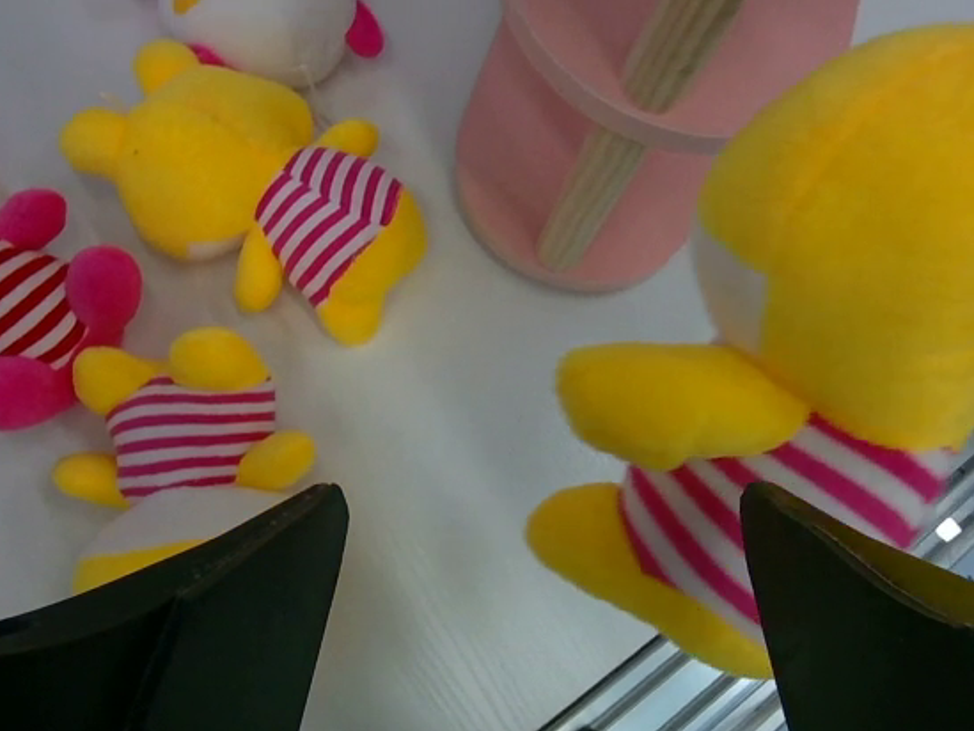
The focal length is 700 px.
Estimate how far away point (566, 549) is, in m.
0.192
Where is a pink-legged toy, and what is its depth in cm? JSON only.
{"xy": [22, 322], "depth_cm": 35.3}
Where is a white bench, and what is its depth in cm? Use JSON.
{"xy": [439, 412], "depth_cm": 44.8}
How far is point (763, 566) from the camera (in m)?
0.135
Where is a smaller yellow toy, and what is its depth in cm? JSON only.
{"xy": [297, 199], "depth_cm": 38.1}
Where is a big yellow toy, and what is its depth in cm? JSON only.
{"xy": [882, 251], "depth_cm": 12.7}
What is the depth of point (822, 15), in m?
0.335
